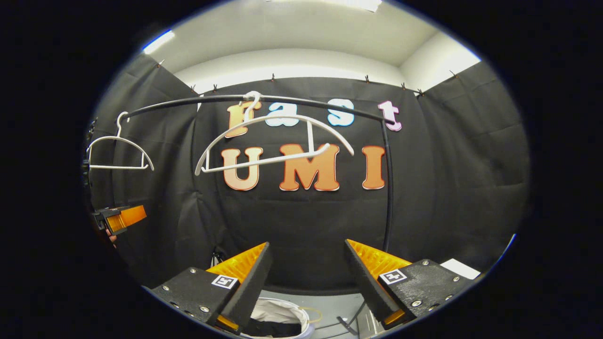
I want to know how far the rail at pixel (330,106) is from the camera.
36.7 cm.
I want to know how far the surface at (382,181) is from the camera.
88.2 cm.
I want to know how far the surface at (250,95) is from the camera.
30.7 cm.
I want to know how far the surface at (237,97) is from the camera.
30.3 cm.
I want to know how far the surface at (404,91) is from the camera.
92.4 cm.
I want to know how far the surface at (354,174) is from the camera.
90.5 cm.
